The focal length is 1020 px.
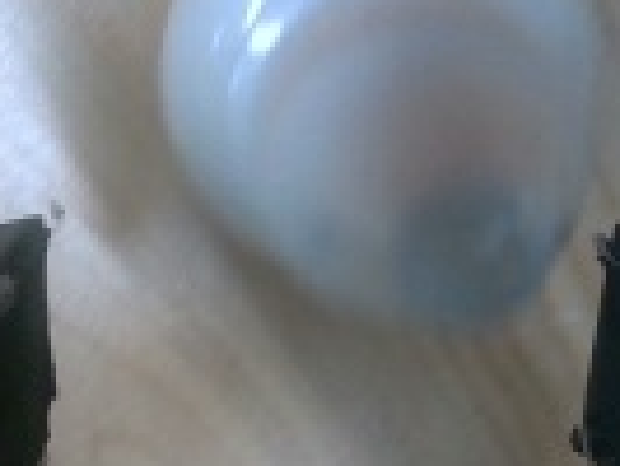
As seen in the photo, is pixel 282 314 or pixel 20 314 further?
pixel 282 314

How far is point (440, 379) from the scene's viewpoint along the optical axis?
0.14 meters

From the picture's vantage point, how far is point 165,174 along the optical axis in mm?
125

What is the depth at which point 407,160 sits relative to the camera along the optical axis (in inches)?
4.96

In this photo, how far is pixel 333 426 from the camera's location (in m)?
0.14

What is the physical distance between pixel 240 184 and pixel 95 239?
0.065 ft

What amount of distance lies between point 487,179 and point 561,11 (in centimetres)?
2.1

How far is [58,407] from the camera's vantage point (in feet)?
0.45

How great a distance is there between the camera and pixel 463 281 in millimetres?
132

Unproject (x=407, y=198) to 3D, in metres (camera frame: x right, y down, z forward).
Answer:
(0.012, -0.004, 0.128)

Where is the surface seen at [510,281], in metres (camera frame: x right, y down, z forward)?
(0.025, 0.006, 0.133)

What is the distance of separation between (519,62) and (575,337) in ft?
0.12

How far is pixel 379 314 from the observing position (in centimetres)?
13.3

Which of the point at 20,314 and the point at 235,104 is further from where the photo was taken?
the point at 235,104

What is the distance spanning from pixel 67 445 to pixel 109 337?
1.8 cm

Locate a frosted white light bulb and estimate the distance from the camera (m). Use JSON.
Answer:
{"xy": [379, 90], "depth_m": 0.123}

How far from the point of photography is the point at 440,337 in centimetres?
13.5
